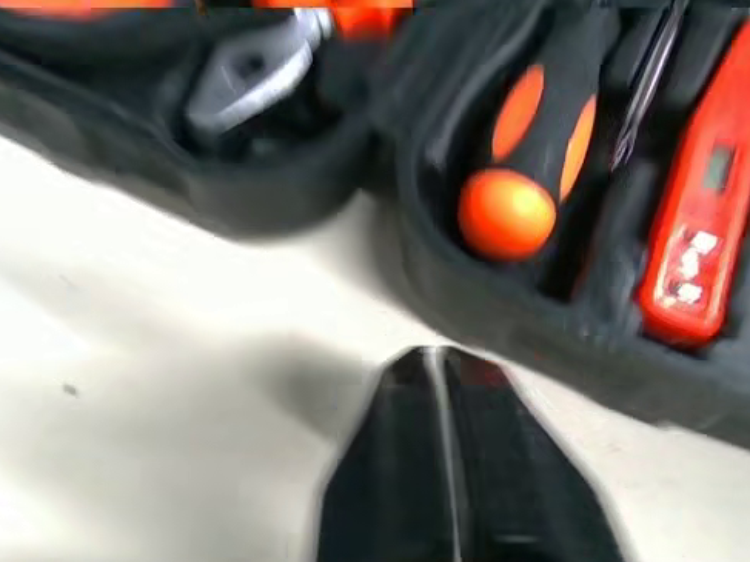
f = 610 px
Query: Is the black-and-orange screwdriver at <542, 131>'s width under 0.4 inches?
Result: No.
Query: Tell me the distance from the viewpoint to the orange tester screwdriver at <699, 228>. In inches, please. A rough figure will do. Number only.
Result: 5
